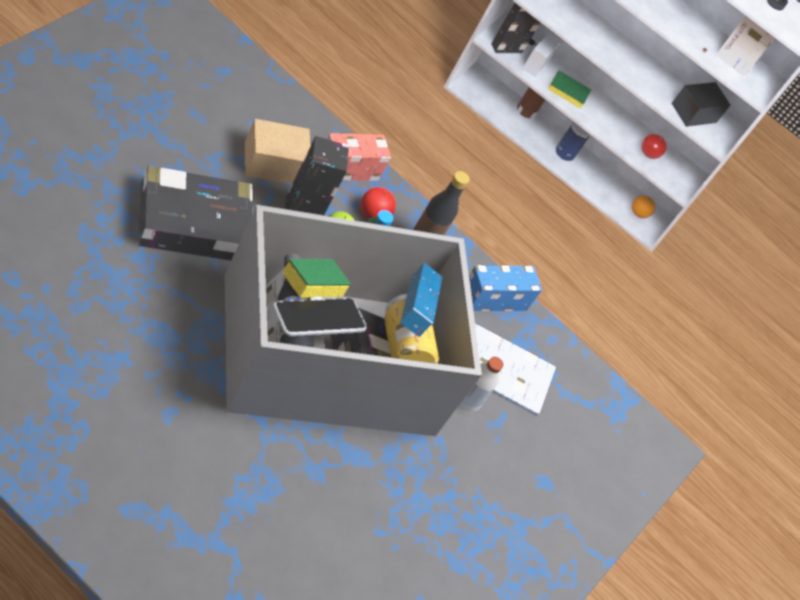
3D dist the bottle at (443,207) to the surface at (741,581)	5 feet.
nearer to lens (the surface at (741,581) / the surface at (496,311))	The surface at (496,311).
camera depth of the box at (275,150)	10 feet.
the bottle at (443,207) distance to camera	9 feet.
lens-to-surface at (376,219) distance	9 feet.
the surface at (10,59) depth estimate	10 feet.
